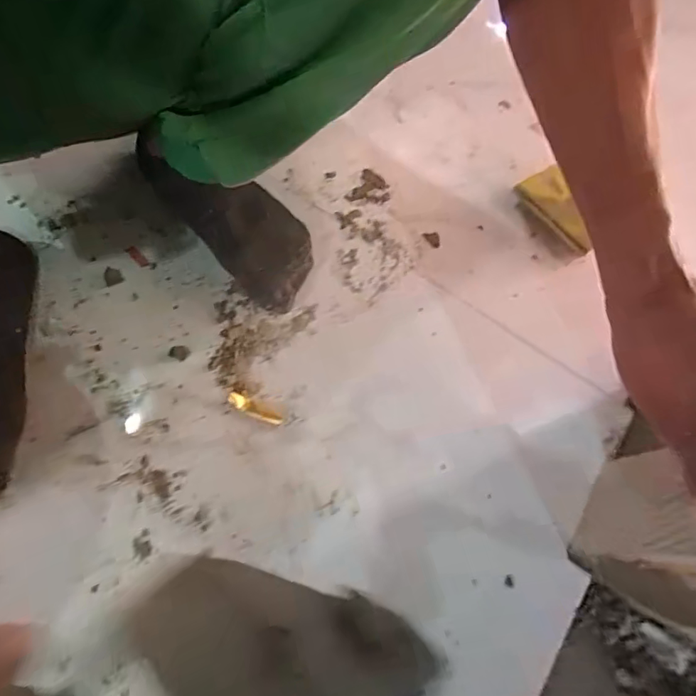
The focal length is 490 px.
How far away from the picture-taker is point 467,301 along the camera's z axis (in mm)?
534

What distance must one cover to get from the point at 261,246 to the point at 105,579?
32.7 centimetres

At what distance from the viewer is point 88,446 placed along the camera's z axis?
0.44m

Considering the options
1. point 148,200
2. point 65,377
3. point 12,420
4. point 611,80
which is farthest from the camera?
point 148,200

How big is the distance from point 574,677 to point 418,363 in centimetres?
27.7

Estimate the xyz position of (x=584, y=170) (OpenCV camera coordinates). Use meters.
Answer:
(0.145, -0.113, 0.309)

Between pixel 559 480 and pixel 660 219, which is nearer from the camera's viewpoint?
pixel 660 219

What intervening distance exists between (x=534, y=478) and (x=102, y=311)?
0.45 metres

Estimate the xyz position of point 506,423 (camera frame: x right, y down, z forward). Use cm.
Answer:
(14.4, 6.5, 48.4)

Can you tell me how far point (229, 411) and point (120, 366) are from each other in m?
0.12

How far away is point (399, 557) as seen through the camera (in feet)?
1.43

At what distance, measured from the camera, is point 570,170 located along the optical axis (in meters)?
0.32

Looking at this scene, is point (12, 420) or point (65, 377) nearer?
point (12, 420)

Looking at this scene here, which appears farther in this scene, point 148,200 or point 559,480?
point 148,200

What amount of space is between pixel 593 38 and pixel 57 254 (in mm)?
523

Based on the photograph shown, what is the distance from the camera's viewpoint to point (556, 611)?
44.7 centimetres

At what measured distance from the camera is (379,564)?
43.3 centimetres

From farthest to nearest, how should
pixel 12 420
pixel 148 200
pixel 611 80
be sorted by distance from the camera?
pixel 148 200 → pixel 12 420 → pixel 611 80

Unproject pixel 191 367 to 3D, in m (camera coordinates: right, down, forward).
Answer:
(-0.155, 0.016, 0.478)

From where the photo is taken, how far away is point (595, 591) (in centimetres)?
47.5

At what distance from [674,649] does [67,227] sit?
27.14 inches

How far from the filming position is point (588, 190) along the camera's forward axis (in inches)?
12.18

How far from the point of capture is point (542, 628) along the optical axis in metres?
0.44
